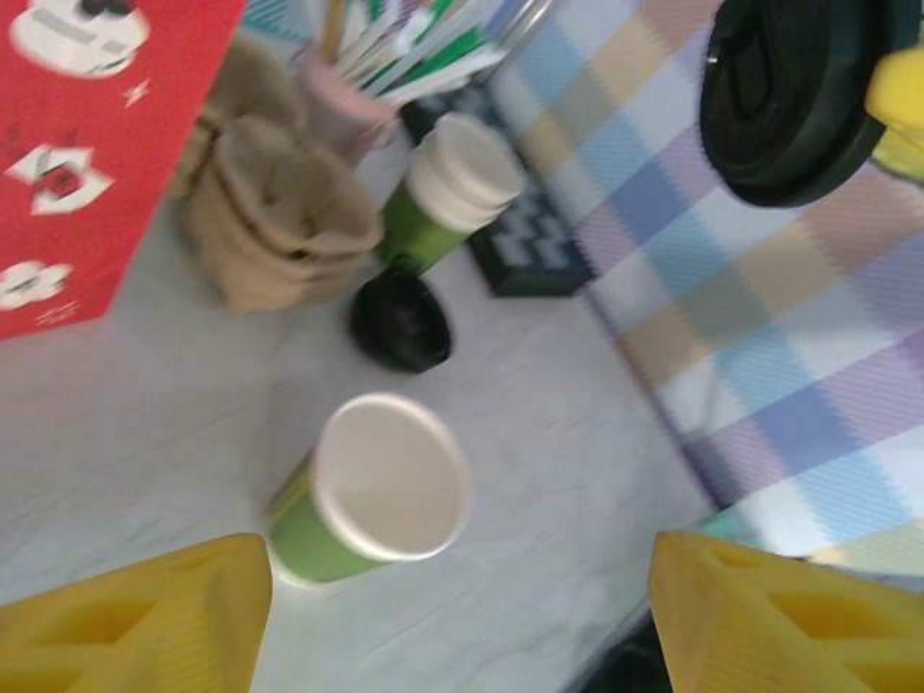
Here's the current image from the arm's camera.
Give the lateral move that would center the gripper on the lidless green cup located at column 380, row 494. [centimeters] left by 4.1cm
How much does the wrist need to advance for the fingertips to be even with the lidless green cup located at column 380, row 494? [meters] roughly 0.179m
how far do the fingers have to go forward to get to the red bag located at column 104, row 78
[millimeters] roughly 165mm
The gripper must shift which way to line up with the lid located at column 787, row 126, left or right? right
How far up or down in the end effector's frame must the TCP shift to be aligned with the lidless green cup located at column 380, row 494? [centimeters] down by 13.9cm
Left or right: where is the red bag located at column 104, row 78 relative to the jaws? left
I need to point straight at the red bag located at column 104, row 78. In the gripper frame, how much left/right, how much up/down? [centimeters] left by 13.1cm, up by 7.1cm
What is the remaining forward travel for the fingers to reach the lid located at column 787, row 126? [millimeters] roughly 136mm
